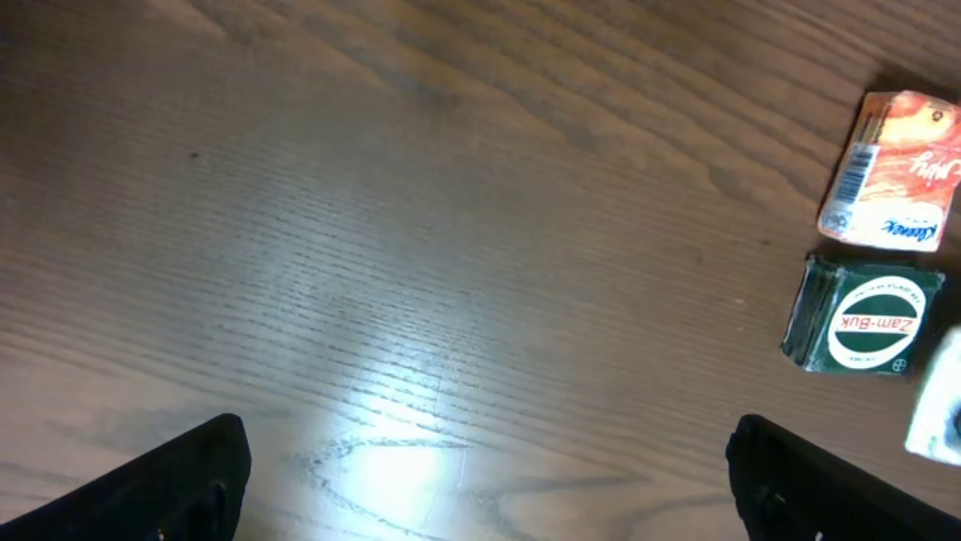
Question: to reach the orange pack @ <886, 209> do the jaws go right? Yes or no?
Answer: yes

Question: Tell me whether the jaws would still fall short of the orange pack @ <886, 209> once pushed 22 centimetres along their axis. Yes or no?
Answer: no

